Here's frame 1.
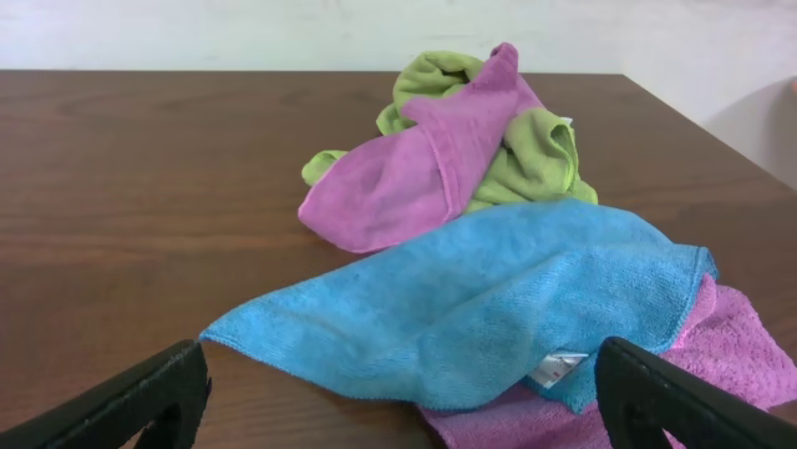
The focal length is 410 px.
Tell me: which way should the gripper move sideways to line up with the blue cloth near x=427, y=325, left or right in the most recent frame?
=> Right.
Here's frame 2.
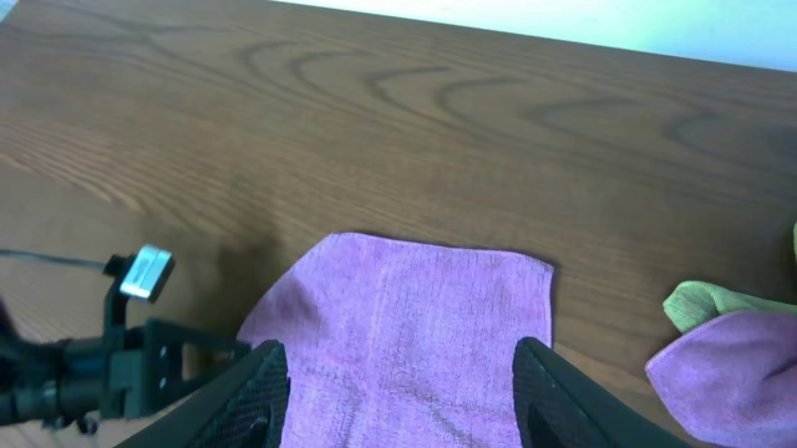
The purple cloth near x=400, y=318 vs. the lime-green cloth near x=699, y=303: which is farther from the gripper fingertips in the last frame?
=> The lime-green cloth.
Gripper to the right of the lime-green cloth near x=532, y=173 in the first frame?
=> No.
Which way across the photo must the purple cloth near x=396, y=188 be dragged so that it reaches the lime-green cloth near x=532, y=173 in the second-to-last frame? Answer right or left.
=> Right.
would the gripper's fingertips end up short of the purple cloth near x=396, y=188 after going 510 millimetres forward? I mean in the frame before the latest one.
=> No.
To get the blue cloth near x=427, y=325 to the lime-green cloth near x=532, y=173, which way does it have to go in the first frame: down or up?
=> Up.
